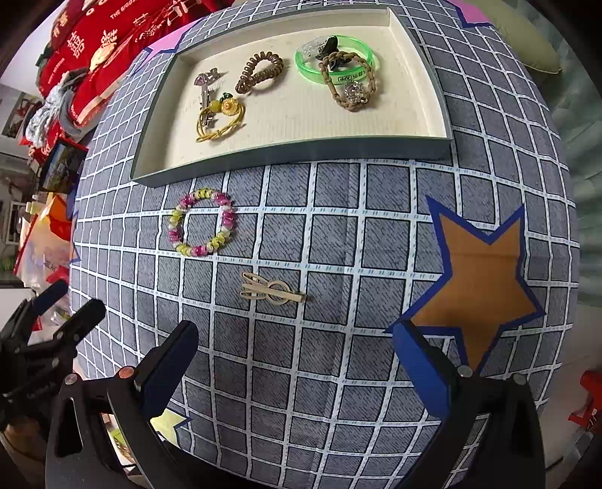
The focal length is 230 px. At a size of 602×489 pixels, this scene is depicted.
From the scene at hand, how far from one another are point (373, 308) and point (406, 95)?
0.615 feet

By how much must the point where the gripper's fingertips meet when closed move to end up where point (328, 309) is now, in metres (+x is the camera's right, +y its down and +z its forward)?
(0.023, 0.002, 0.039)

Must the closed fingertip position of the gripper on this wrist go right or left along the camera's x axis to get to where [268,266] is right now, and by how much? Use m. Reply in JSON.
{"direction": "left", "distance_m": 0.022}

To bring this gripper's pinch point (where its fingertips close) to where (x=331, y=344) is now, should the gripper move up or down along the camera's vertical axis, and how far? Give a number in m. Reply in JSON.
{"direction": "down", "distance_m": 0.030}

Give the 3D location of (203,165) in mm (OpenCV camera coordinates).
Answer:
(-78, -78, 175)

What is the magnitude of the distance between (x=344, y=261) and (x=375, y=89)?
0.15 m

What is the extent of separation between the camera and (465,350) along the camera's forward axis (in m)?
0.14

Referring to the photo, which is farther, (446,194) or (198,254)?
(198,254)

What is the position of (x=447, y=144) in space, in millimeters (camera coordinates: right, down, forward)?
(105, -78, 121)

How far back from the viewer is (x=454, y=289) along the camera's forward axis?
0.14m

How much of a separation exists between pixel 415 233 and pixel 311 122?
12.4 centimetres

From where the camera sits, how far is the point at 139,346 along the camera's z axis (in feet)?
0.73

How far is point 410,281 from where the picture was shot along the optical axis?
152 millimetres

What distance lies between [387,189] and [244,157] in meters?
0.11

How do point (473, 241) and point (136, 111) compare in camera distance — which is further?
point (136, 111)

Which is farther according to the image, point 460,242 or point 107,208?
point 107,208

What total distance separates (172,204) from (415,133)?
0.778 ft

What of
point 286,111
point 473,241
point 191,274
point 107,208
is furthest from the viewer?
point 107,208

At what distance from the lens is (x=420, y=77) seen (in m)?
0.14

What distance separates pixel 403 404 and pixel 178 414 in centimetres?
24.5

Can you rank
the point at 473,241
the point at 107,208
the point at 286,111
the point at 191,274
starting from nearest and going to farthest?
the point at 473,241 < the point at 286,111 < the point at 191,274 < the point at 107,208

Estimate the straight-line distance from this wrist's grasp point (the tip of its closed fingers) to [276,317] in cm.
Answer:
5.2

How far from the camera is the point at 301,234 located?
0.17 meters

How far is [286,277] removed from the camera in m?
0.18

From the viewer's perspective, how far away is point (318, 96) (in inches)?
6.78

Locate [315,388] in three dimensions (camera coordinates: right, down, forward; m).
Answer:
(0.017, 0.106, 0.166)

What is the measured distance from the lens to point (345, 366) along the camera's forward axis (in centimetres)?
16.0
